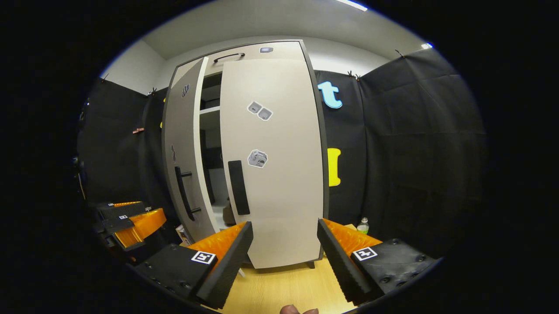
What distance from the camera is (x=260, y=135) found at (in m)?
0.335

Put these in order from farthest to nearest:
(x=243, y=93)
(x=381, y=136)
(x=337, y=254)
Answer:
(x=381, y=136) → (x=243, y=93) → (x=337, y=254)

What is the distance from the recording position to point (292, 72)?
1.109 ft

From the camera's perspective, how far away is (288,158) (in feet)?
1.146

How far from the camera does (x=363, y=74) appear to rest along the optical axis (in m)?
1.006

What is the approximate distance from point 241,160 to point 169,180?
254mm

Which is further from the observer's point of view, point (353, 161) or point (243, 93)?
point (353, 161)

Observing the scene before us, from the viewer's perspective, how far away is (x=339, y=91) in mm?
986

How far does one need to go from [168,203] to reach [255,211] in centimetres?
71.4

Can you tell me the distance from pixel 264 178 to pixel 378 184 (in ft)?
3.226

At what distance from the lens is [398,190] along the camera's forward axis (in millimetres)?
683

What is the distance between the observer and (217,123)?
0.568 metres

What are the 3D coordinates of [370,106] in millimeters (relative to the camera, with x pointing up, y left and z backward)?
(519, -755, -915)

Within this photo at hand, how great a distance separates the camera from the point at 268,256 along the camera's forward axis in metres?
0.364

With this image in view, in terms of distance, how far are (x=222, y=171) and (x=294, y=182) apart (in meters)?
0.471

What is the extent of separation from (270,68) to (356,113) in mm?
962

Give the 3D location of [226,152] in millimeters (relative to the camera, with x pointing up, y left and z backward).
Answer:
(22, 132, -321)

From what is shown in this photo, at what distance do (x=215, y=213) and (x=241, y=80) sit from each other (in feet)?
1.923

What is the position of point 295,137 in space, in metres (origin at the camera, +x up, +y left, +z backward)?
(0.066, -0.037, -0.350)

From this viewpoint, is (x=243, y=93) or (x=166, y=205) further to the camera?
(x=166, y=205)

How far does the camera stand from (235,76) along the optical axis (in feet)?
1.024

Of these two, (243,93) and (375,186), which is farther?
(375,186)

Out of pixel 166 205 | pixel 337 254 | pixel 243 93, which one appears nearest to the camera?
pixel 337 254
